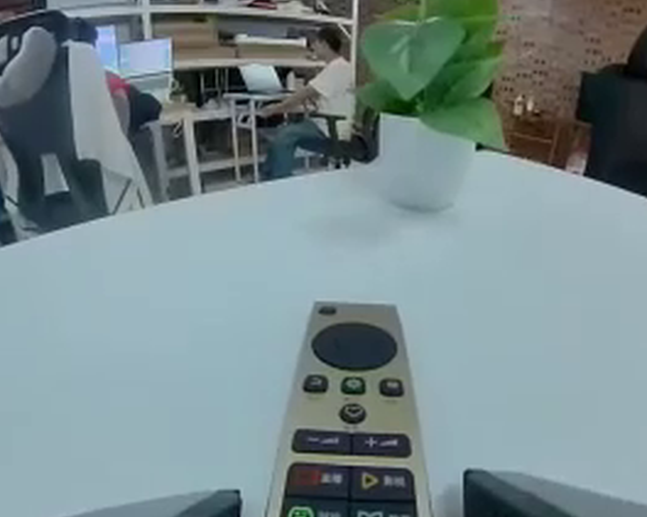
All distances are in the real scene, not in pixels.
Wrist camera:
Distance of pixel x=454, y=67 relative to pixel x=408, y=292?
20.3 cm

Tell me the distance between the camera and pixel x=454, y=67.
28.5 cm

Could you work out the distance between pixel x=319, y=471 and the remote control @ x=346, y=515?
1.5 cm

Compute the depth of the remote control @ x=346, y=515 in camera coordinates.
7.6 cm

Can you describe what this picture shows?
A gold-toned remote control with dark buttons lies on a white table between the gripper's fingers, with a leafy green plant in a white pot behind it and people sitting at desks with computers in the background.

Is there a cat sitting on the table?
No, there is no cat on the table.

